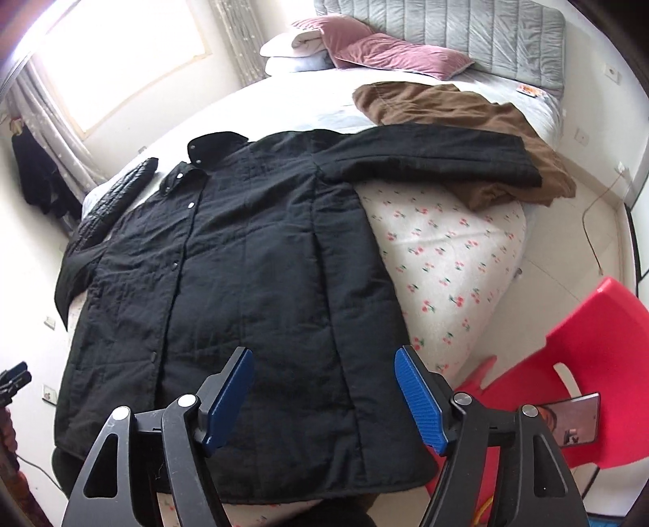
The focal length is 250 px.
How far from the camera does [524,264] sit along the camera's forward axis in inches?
26.57

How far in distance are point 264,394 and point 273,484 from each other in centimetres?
9.1

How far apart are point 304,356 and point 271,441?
9.1cm

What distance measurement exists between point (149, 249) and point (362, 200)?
0.43 meters

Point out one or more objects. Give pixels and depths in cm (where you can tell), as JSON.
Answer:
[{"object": "brown garment", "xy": [465, 117], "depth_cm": 40.4}, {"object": "phone", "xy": [571, 420]}, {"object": "bed", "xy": [447, 251], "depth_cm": 29.3}, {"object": "red plastic chair", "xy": [568, 373]}]

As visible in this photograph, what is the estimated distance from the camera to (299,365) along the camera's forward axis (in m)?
0.23

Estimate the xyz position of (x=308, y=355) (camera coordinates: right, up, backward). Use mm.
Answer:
(-17, -71, -242)

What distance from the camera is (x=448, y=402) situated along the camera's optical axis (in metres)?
0.07

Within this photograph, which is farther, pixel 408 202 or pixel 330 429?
pixel 408 202

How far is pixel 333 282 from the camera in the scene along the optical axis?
0.942ft

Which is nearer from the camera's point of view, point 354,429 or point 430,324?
point 354,429

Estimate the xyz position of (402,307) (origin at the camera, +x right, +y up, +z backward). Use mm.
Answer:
(84, -26, -266)

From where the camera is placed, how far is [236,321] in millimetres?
279

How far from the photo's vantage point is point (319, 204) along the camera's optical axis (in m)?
0.36

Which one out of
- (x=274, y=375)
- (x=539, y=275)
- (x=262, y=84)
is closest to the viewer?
(x=274, y=375)

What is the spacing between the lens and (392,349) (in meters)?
0.23

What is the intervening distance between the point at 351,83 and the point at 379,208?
893 millimetres

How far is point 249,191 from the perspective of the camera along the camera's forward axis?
428 mm
